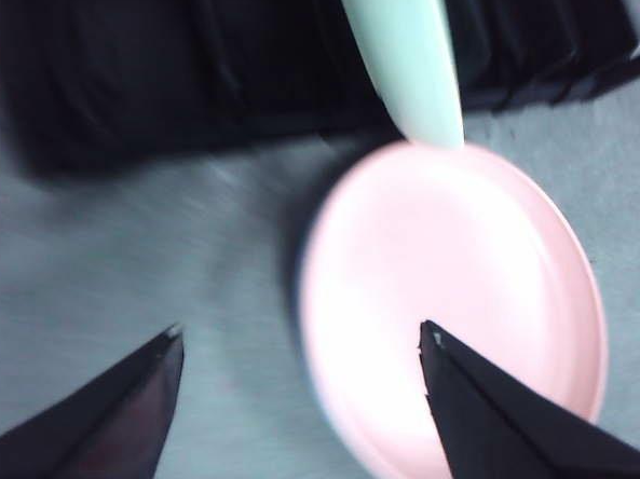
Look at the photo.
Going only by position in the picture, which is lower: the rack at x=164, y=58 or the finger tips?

In the picture, the finger tips appear lower than the rack at x=164, y=58.

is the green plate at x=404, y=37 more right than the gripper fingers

yes

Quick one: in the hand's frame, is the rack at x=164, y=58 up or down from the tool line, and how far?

The gripper should go 6.0 centimeters up.

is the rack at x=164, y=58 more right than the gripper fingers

no

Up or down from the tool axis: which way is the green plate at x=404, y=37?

It's up.

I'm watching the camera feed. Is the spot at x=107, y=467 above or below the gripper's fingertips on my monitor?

The spot at x=107, y=467 appears below the gripper's fingertips in the 2D image.

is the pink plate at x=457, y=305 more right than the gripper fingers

yes

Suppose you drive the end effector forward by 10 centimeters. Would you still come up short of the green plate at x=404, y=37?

no

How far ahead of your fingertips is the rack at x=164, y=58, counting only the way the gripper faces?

Close to 18.0 centimeters.

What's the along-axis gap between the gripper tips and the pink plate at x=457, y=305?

Estimated 16.4 centimeters.

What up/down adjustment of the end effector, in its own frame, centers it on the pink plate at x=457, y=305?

Shift 8.7 centimeters down.

